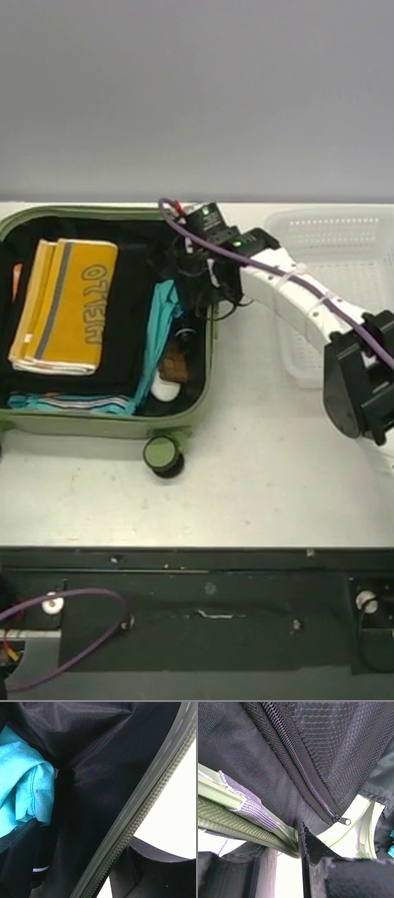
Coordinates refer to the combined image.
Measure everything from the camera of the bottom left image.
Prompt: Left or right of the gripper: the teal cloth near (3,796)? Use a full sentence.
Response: With the gripper as reference, the teal cloth near (3,796) sits to the left.

